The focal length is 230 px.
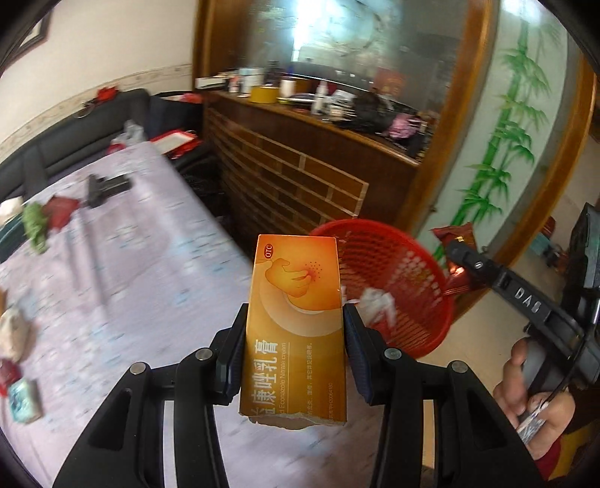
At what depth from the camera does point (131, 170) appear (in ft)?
1.373

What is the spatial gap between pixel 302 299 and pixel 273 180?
2.356ft

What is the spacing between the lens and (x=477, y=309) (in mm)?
1171

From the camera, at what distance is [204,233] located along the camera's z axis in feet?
1.030

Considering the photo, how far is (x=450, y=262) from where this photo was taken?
173 mm

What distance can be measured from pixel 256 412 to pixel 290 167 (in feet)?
2.271

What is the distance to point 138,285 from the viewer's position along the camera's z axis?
0.791 ft

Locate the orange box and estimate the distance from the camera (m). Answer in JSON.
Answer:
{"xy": [294, 323], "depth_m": 0.100}

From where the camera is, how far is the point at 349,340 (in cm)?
9.5

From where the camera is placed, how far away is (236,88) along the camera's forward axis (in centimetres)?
76.6

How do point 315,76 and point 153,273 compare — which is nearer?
point 153,273

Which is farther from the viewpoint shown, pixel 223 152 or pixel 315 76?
pixel 223 152

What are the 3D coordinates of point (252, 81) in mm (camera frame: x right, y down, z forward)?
(-182, -667, 725)

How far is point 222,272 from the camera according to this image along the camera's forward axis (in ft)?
0.899

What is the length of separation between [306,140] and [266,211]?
1.191 feet

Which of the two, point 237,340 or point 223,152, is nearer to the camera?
point 237,340

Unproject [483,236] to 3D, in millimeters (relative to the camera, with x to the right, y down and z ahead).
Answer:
(502, -36, 477)

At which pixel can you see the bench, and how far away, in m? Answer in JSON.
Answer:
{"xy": [112, 292], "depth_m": 0.224}

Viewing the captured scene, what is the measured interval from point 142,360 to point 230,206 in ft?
3.223
